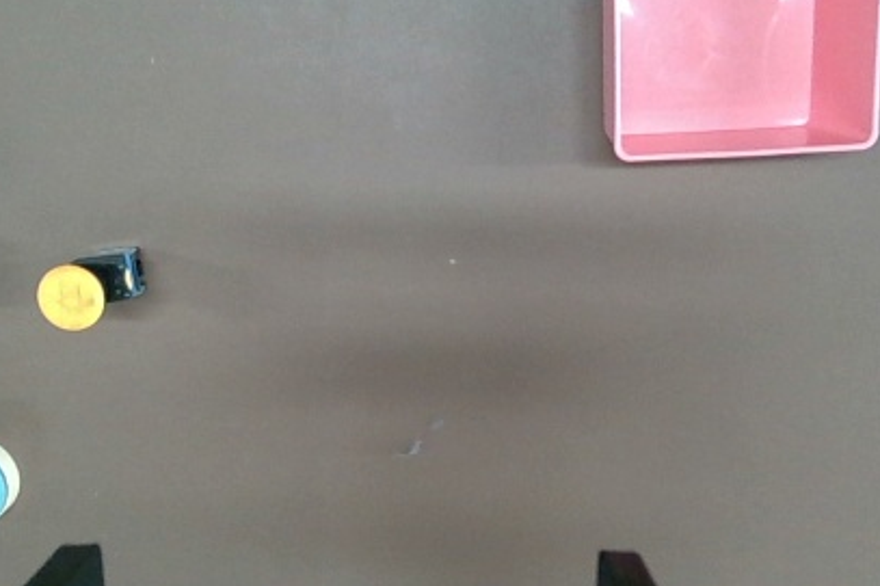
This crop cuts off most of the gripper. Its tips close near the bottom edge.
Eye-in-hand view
fingertip-to-yellow button lateral offset:
18.6 centimetres left.
the yellow button depth value:
48.5 centimetres.
